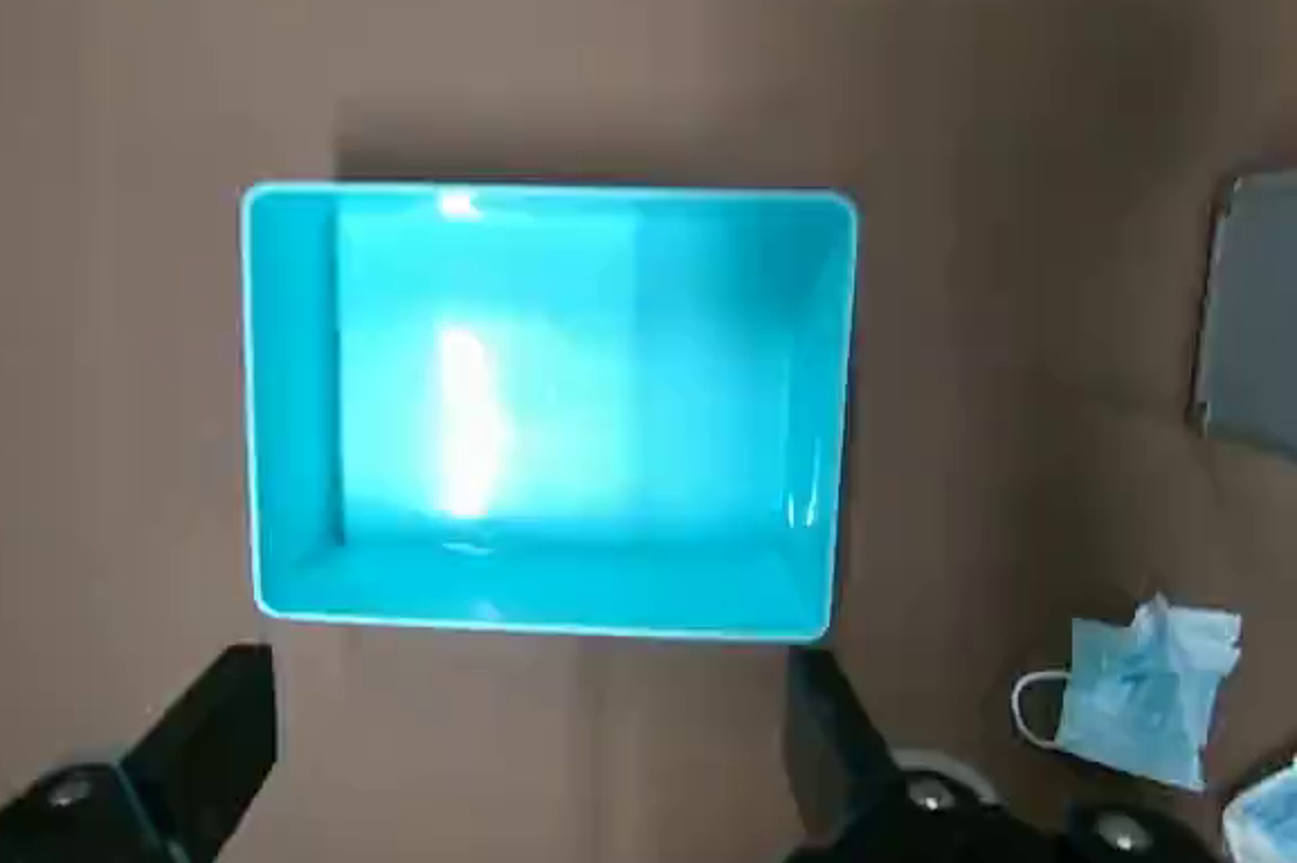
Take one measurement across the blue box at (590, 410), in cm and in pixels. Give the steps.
True size: about 32.3 cm
Opposite edges: (246, 399), (846, 419)
Apparent size = sqrt((846 - 246)^2 + (419 - 399)^2) = 600 px
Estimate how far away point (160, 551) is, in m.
0.595
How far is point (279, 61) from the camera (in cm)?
54.8
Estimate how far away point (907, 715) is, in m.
0.587
